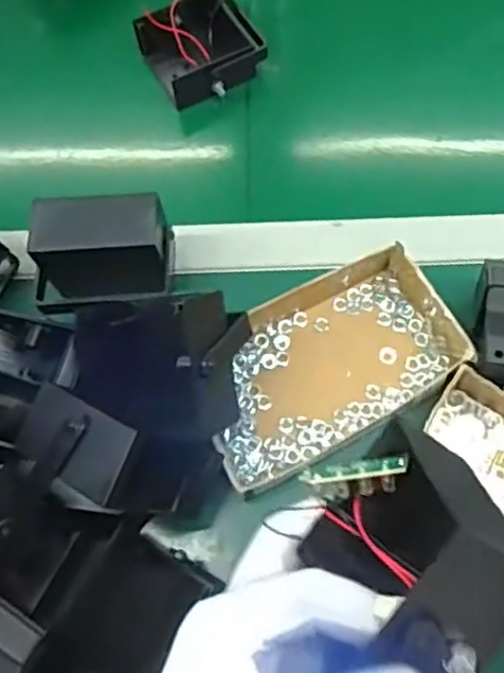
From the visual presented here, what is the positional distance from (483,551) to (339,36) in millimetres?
689

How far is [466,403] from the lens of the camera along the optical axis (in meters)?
0.47

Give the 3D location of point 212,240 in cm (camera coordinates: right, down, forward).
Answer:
(-3.0, -7.5, 52.1)

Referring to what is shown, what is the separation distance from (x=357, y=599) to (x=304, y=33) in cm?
67.3

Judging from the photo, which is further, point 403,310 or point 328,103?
point 328,103

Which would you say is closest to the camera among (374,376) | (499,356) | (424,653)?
(424,653)

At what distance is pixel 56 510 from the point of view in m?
0.46

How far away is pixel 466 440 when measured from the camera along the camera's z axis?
0.46 m

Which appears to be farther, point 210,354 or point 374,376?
point 374,376

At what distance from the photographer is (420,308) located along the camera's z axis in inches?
18.88

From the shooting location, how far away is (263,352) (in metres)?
0.49

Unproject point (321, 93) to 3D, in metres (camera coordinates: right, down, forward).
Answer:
(0.089, -0.310, 0.831)

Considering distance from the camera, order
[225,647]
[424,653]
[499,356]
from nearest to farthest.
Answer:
[424,653]
[225,647]
[499,356]

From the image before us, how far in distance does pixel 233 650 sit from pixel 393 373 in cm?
24.4

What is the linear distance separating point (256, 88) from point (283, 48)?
59 millimetres

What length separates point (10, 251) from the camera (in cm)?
51.2

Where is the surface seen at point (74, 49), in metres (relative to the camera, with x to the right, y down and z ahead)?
(-0.205, -0.330, 0.749)

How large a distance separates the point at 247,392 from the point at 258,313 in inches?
2.23

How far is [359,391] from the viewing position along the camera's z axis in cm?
47.5

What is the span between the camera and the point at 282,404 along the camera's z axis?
476mm

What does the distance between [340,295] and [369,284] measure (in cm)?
2.3

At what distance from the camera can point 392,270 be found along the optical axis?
0.50m

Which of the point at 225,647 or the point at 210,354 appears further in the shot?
the point at 210,354
